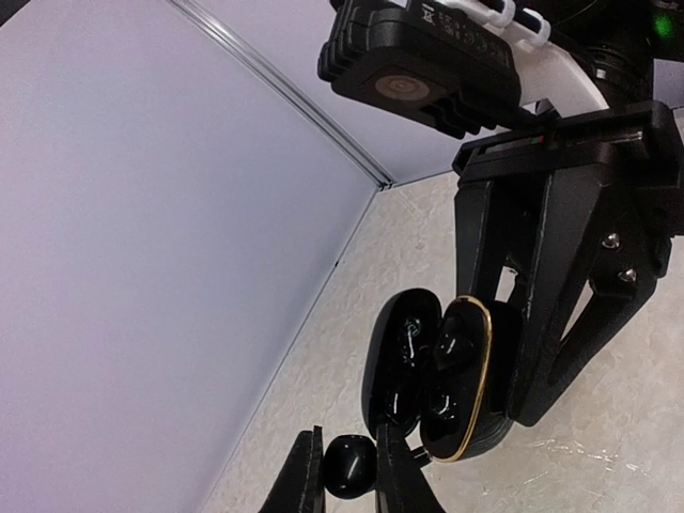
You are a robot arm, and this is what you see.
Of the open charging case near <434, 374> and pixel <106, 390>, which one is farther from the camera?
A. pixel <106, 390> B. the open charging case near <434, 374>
A
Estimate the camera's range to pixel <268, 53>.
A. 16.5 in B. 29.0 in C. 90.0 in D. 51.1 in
B
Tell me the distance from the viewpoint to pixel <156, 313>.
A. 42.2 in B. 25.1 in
B
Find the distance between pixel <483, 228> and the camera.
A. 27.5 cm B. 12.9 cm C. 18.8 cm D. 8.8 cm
B
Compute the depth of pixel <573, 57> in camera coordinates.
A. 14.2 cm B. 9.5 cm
B
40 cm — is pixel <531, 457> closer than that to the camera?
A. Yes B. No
A
